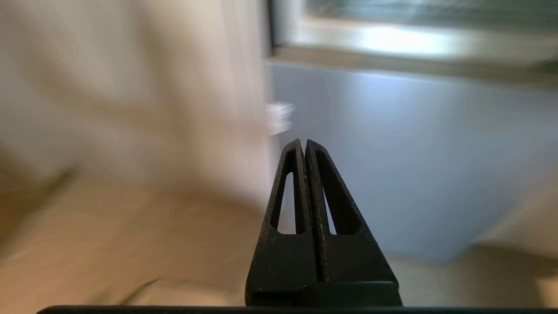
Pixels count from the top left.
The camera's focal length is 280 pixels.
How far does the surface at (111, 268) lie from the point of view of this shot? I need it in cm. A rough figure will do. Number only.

108

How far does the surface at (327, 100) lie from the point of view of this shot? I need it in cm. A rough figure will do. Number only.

58

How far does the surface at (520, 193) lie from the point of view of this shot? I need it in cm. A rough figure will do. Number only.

66

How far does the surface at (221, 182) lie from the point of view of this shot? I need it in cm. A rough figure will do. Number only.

109

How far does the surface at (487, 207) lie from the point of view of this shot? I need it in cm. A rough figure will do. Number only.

72

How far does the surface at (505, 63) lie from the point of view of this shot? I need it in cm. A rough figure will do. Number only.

49

